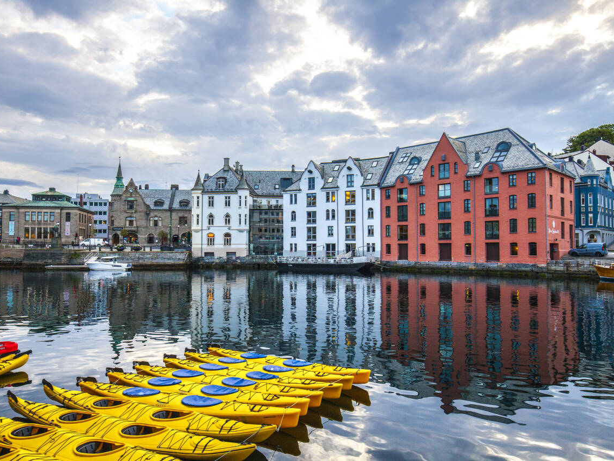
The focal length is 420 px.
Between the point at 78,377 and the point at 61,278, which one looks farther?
the point at 61,278

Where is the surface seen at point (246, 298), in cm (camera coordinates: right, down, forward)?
(-516, 581, 3544)

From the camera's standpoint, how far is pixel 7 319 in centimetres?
2567

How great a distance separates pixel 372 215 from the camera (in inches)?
2872

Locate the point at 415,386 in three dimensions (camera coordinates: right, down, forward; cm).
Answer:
(363, 520, 1392)

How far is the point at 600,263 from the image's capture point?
159ft

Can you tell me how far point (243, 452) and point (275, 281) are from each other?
42.2 m

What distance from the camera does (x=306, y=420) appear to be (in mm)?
11530

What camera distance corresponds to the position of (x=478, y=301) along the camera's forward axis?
32.2 metres

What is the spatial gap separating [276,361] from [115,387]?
16.9 feet

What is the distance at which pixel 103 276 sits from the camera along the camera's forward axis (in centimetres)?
5843

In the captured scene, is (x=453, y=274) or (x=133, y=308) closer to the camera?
(x=133, y=308)

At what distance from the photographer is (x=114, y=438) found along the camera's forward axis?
9154mm

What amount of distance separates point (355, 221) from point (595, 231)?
37747 millimetres

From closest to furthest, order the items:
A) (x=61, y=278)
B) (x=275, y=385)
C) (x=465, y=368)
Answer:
(x=275, y=385), (x=465, y=368), (x=61, y=278)

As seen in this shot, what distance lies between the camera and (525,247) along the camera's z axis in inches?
2193

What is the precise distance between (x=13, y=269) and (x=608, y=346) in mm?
79290

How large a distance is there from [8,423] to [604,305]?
34.8m

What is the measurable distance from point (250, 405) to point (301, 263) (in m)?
56.5

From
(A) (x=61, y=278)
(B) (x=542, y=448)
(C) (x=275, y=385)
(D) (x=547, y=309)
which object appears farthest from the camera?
(A) (x=61, y=278)

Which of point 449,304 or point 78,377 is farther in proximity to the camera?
point 449,304

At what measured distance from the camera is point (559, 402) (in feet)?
40.8

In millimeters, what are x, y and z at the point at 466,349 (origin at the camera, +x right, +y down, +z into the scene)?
(6918, 5187, 18102)
